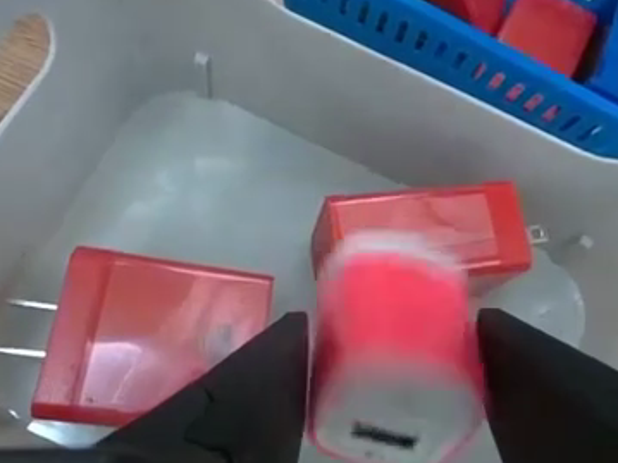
Query: depth from camera for the red charger at [395, 360]
Reply in plain English.
Result: It's 9.0 cm away.
Query: Please estimate how far the grey tray at [121, 26] lies from the red charger at [395, 360]. Reply in plain English.
Result: They're about 12.3 cm apart.
Query: In this photo, does the grey tray at [121, 26] lie less than 10 cm from the point the shot was taken from? (Y/N)
Result: N
Query: Let me know the depth of the spot at pixel [310, 14]. Reply in plain English.
Result: It's 19.6 cm away.
